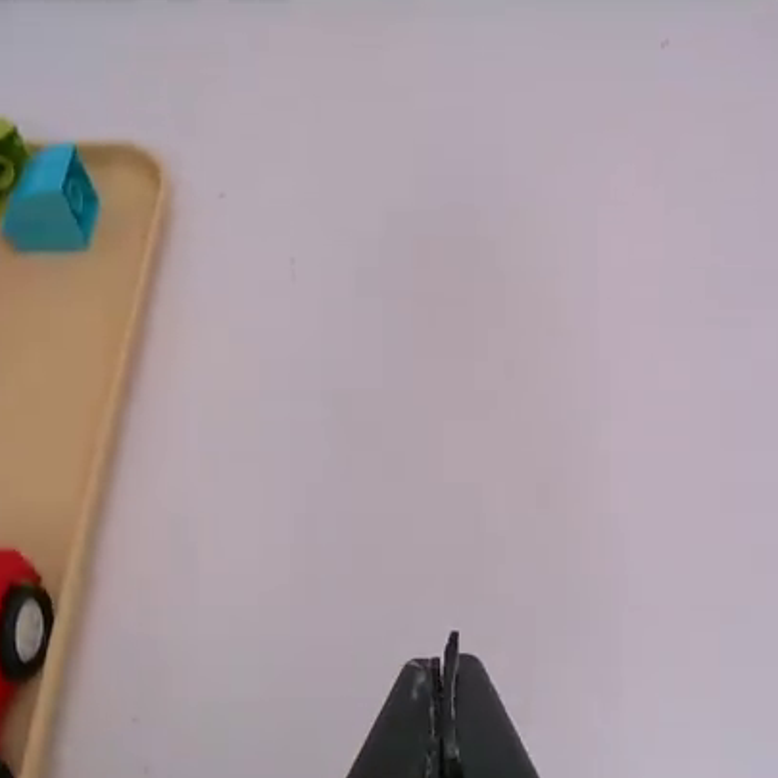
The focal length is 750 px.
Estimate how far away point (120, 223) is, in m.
0.33
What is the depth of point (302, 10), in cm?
42.7
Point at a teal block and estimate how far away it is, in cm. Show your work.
Position in the image: (52, 204)
Endpoints: (50, 146), (50, 250)
Apparent size = 250 − 146 = 104 px
Actual size ≈ 4.2 cm
Depth = focal length × actual size / apparent size = 750 × 4.2 / 104 = 30.3 cm
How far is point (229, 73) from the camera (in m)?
0.39
